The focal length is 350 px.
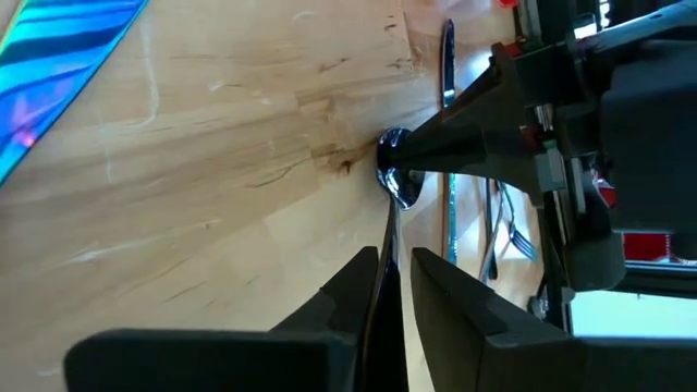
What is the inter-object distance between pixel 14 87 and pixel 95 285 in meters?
0.051

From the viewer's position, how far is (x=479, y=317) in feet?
0.202

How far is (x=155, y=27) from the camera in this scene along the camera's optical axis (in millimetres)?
106

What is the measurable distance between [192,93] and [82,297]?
0.068m

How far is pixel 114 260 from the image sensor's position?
96 millimetres

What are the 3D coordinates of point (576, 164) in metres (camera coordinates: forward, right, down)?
(0.164, 0.106, -0.016)

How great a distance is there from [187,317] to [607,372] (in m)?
0.112

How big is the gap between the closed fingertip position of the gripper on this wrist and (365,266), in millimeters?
25

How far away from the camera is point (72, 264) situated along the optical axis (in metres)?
0.089

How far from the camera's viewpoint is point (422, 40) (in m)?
0.246

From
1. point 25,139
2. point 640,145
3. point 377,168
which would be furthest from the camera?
point 377,168

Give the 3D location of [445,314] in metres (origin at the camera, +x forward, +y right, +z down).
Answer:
(0.069, 0.018, 0.023)

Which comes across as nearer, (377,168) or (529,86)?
(529,86)

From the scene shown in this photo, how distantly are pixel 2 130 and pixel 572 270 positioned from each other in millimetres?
223

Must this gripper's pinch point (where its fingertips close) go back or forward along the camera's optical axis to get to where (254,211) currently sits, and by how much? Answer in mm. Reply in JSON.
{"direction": "forward", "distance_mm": 23}

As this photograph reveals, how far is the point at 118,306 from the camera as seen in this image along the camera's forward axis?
9.7cm

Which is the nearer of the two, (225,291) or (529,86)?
(225,291)

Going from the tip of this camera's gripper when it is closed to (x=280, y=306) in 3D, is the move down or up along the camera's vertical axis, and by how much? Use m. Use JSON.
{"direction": "down", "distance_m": 0.024}

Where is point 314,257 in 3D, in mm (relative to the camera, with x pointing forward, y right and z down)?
(157, -17, 26)

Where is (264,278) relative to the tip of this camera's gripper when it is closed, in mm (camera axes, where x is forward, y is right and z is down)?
(26, -44, 12)

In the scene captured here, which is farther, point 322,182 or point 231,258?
point 322,182

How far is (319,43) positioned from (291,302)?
117 mm

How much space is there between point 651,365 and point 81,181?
117 millimetres

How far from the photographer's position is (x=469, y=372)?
0.055 meters

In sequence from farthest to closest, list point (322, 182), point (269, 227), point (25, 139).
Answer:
point (322, 182) → point (269, 227) → point (25, 139)

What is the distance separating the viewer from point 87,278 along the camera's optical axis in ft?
0.300

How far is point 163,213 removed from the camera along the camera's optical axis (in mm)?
107
